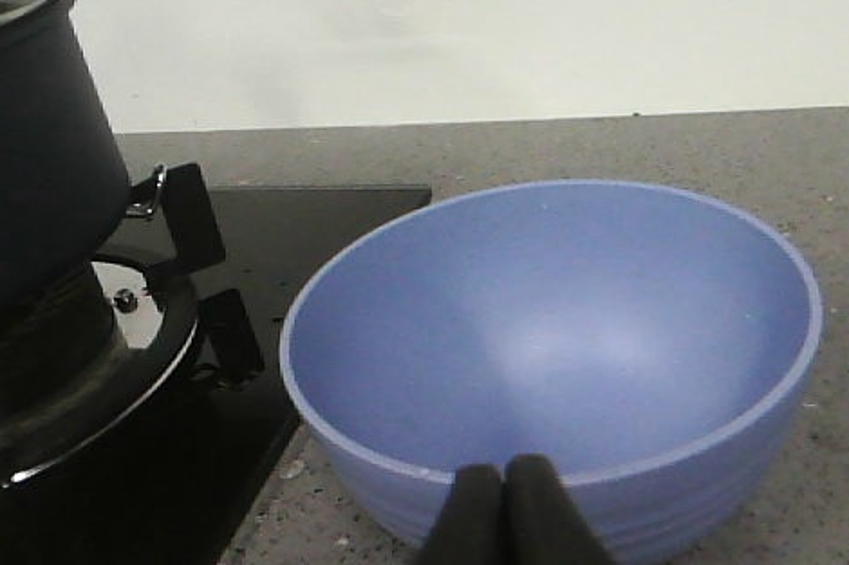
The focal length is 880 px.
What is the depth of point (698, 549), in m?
0.258
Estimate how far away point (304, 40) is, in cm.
57.0
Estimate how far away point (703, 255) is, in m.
0.291
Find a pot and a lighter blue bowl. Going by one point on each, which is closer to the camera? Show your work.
Pot: at (24, 174), depth ~ 28.7 cm
Lighter blue bowl: at (622, 331), depth ~ 31.6 cm
Compare the depths: 28.7 < 31.6
Answer: pot
